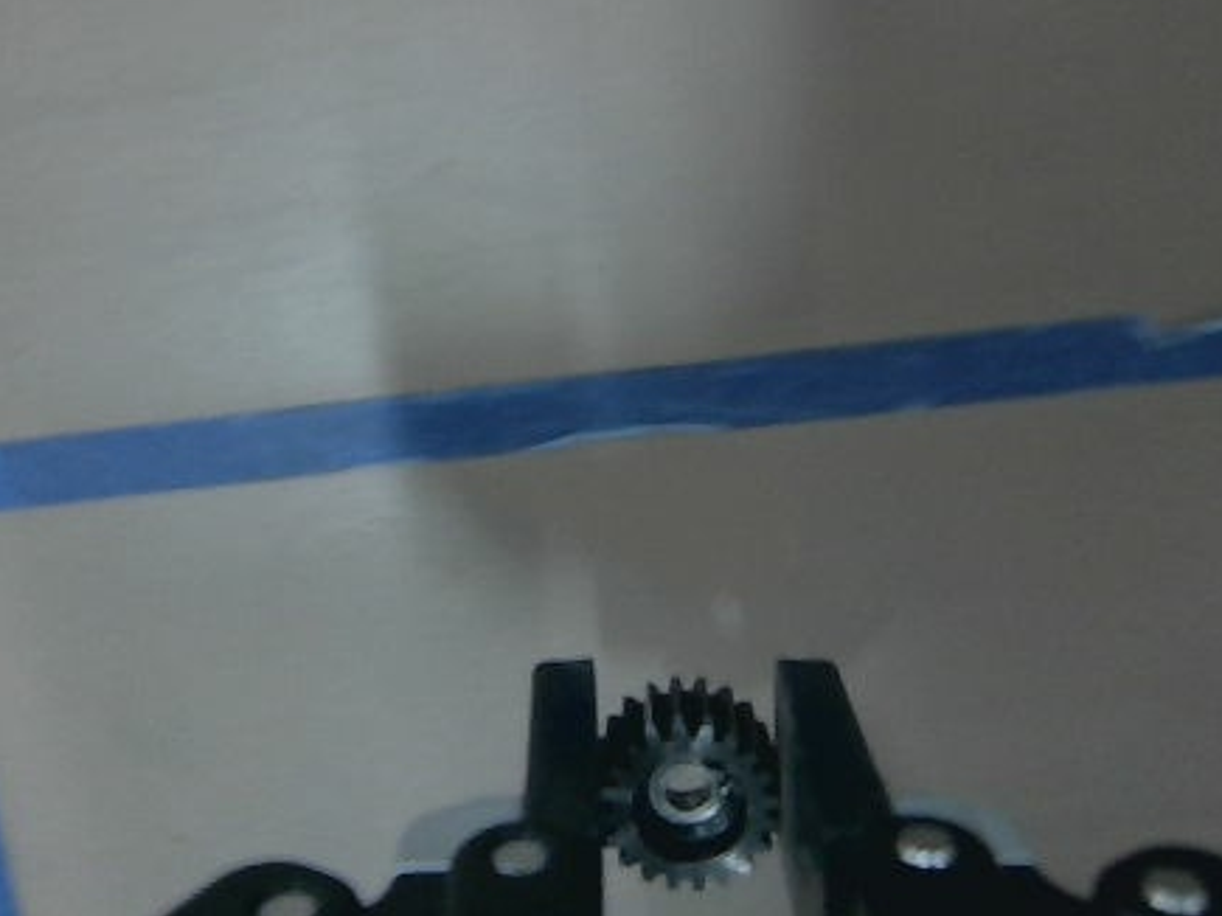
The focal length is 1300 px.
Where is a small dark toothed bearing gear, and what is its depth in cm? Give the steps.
Pixel: (684, 748)
Edge pixels: (689, 687), (689, 883)
Size in the image = 883 − 687 = 196 px
Physical size ≈ 2.2 cm
Depth = focal length × physical size / size in the image = 1300 × 2.2 / 196 = 14.6 cm
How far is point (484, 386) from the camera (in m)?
0.18
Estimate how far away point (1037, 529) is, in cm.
18.0
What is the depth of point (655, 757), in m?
0.15
